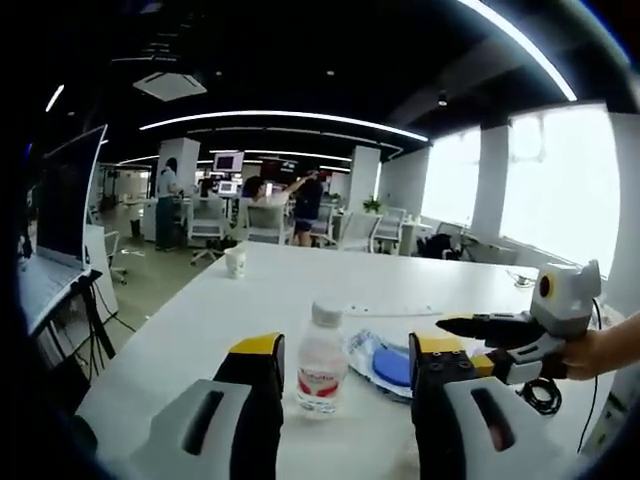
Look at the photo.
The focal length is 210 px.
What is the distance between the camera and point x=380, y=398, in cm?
25.5 centimetres.
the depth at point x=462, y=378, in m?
0.055 metres.
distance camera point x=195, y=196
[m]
2.179 metres.
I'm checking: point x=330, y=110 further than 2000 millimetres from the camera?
Yes.
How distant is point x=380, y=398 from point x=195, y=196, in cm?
283.7 centimetres.
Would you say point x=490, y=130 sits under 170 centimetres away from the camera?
No.
